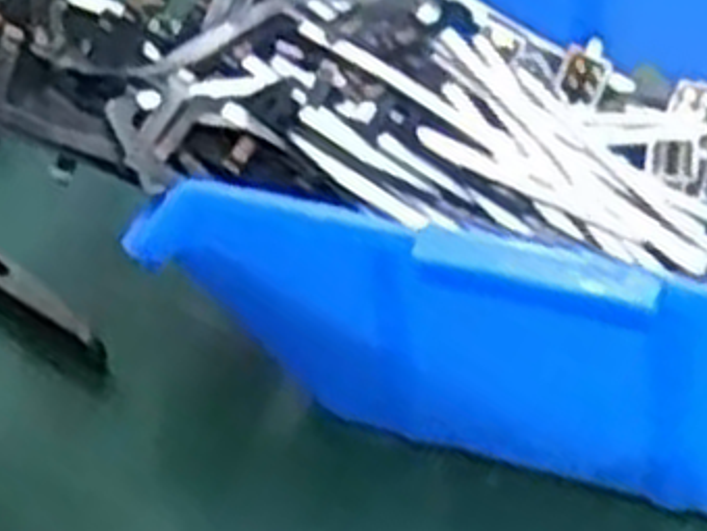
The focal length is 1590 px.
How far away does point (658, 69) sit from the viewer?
351 mm

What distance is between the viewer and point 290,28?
320mm

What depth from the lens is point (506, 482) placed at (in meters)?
0.29

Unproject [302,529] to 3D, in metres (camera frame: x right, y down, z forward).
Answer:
(-0.010, 0.051, 0.304)

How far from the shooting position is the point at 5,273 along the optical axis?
0.33 m

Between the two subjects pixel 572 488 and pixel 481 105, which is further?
pixel 481 105

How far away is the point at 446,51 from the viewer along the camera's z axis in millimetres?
327

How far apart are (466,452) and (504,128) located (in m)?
0.07

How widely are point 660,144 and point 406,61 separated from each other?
57mm

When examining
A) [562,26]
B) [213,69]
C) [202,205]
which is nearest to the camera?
[202,205]

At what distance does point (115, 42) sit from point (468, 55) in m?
0.07

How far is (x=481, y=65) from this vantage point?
0.33 m

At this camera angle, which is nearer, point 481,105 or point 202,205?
point 202,205

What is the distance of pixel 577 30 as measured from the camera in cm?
35.4

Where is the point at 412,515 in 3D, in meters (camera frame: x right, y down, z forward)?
(0.011, 0.047, 0.298)

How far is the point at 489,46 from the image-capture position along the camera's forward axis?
0.33 metres

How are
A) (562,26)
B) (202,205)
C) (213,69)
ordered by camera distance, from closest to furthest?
(202,205) < (213,69) < (562,26)

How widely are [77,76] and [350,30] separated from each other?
6.0 centimetres

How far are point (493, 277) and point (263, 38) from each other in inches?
3.90

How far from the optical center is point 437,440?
297mm

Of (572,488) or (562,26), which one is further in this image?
(562,26)

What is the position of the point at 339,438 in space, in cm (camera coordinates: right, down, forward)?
(-0.3, 3.3, 30.7)
